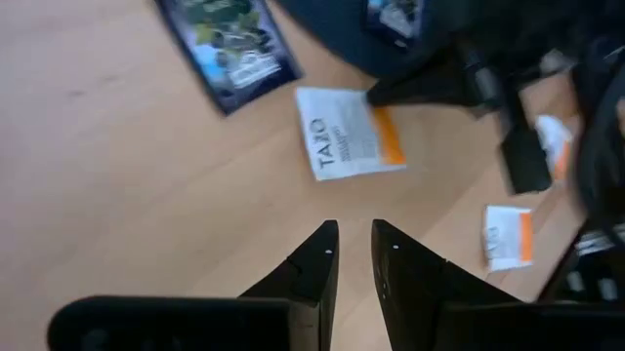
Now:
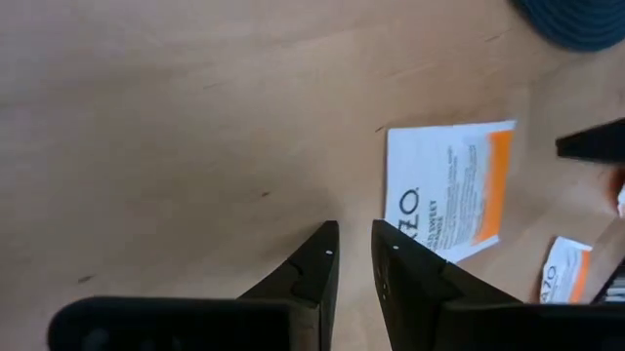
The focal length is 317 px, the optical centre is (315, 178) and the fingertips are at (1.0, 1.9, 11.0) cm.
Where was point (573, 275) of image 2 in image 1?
[517, 233]
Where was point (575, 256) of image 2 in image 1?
[514, 220]
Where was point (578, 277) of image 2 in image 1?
[523, 234]
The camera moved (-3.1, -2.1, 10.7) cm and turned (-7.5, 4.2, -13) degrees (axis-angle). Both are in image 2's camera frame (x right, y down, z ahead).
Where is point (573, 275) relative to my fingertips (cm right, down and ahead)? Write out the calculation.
Same point in image 1: (517, 233)
Lens distortion: small
Corrected for the turn = (517, 233) rotated by (7.5, -4.2, 13) degrees = (470, 229)
Shift in x = 470 - 573 = -103 px
Pixels from centre = 470 - 315 = 155 px
Depth = (focal length * move right - pixels from centre * move ahead) / shift = (317 * (-3.1) - 155 * 10.7) / (-103) = (-982.7 - 1658.5) / (-103) = -2641.2 / (-103) = 25.6 cm
Right of the camera: about 21.2 cm
Down from the camera: about 7.9 cm
From the fingertips = (right, down, depth) - fingertips = (21.2, 7.9, 25.6) - (1.0, 1.9, 11.0) = (20.2, 6.0, 14.6) cm
Is that point where the fingertips would close? no
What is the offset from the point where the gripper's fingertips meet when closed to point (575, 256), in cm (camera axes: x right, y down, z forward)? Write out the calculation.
Same point in image 1: (514, 220)
Lens distortion: small
Corrected for the turn = (514, 220) rotated by (7.5, -4.2, 13) degrees = (471, 216)
Shift in x = 471 - 575 = -104 px
Pixels from centre = 471 - 315 = 156 px
Depth = (focal length * move right - pixels from centre * move ahead) / shift = (317 * (-3.1) - 156 * 10.7) / (-104) = (-982.7 - 1669.2) / (-104) = -2651.9 / (-104) = 25.5 cm
Right of the camera: about 21.2 cm
Down from the camera: about 6.4 cm
From the fingertips = (right, down, depth) - fingertips = (21.2, 6.4, 25.5) - (1.0, 1.9, 11.0) = (20.2, 4.5, 14.5) cm
Is that point where the fingertips would close? no
